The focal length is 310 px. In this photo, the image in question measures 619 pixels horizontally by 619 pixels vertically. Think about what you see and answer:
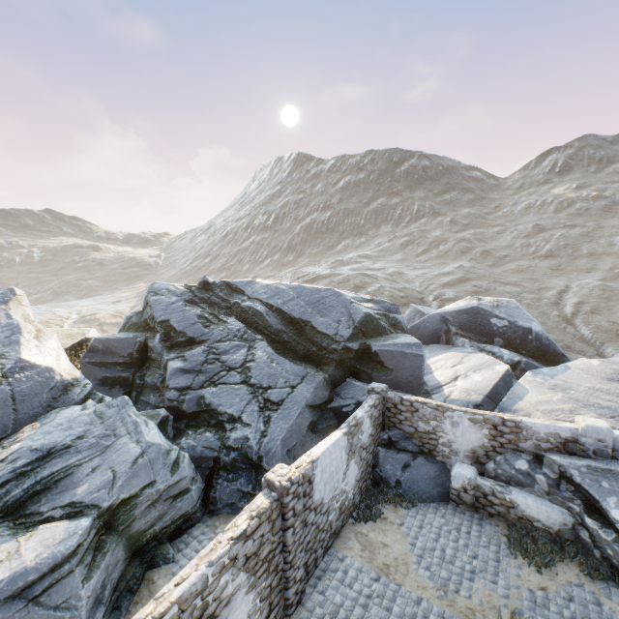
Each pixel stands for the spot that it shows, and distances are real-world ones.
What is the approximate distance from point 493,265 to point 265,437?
49371mm

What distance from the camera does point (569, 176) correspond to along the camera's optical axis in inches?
3004

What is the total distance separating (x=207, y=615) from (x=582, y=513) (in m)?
9.60

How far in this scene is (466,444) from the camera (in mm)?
10555

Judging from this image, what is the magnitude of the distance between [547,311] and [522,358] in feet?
72.0

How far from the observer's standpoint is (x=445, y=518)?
9672 millimetres

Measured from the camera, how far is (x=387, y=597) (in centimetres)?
743

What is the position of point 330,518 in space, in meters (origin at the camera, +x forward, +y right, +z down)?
(8.66, 0.58, 5.86)

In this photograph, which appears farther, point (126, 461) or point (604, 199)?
point (604, 199)

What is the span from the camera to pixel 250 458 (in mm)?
10328

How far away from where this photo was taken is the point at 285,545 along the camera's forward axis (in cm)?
680

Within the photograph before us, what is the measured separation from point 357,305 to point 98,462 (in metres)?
12.3

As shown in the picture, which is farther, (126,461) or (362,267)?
(362,267)

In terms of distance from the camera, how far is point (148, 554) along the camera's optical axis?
27.6ft

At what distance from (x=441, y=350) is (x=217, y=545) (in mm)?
15696

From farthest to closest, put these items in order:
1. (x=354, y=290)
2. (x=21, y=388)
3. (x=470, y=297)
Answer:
(x=354, y=290)
(x=470, y=297)
(x=21, y=388)

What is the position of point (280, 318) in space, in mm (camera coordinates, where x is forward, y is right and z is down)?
(15523, -1431, 461)

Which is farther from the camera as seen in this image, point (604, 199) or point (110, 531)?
point (604, 199)

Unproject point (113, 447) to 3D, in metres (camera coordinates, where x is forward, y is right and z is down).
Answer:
(8.93, -5.65, 3.98)

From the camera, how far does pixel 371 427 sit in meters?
11.0

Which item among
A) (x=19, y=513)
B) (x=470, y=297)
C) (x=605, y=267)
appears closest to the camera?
(x=19, y=513)

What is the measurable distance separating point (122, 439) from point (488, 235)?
67.7 m

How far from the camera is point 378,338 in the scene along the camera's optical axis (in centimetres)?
1548
